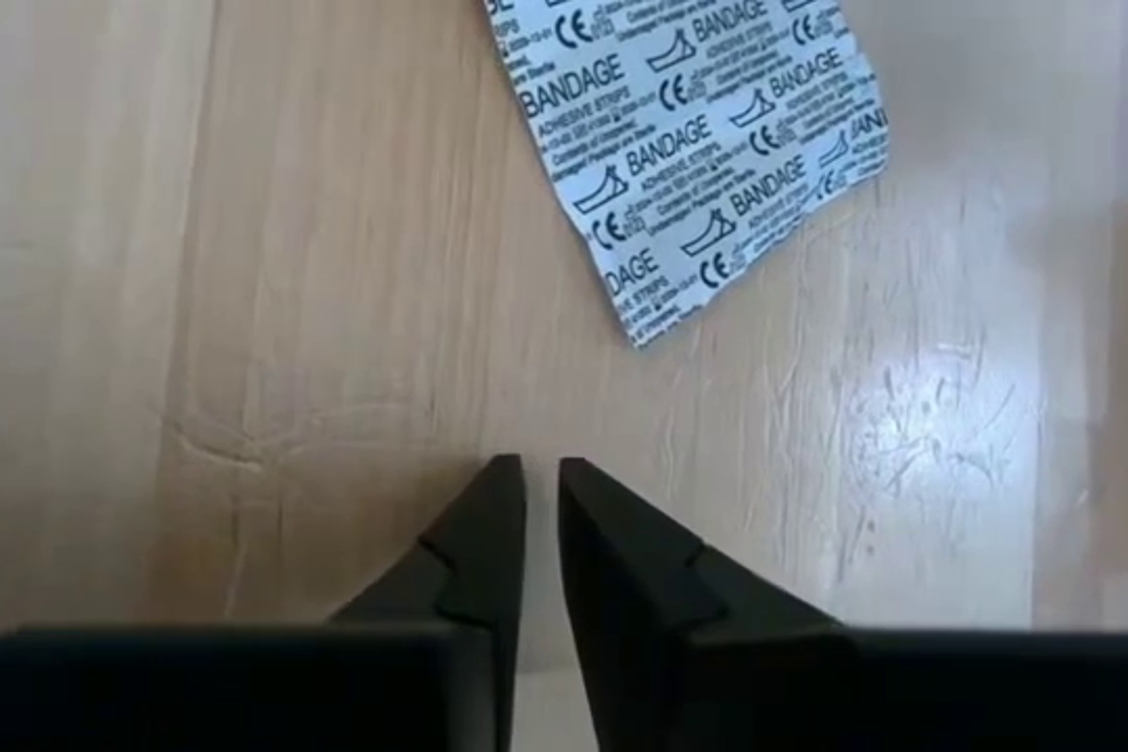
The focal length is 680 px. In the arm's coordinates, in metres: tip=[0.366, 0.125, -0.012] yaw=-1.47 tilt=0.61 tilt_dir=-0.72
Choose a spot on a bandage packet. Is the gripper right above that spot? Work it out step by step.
Bandage packet: pixel (690, 151)
Spot straight below the gripper: (528, 484)
Gap right in the picture ~ 0.035 m
Gap up in the picture ~ 0.063 m
Picture right, in the arm's axes = (cos(yaw), sin(yaw)) = (cos(-1.47), sin(-1.47)) = (0.101, -0.995)
Picture up, in the arm's axes = (-sin(yaw), cos(yaw)) = (0.995, 0.101)
Move = gap right * picture right + gap up * picture up = 0.035 * (0.101, -0.995) + 0.063 * (0.995, 0.101) = (0.066, -0.028) m
Target = tip + move = (0.366, 0.125) + (0.066, -0.028) = (0.432, 0.097) m
Length of the move = sqrt(0.066**2 + (-0.028)**2) = 0.072 m
Lined up (within 0.02 m)? 0.072 >= 0.02, so no
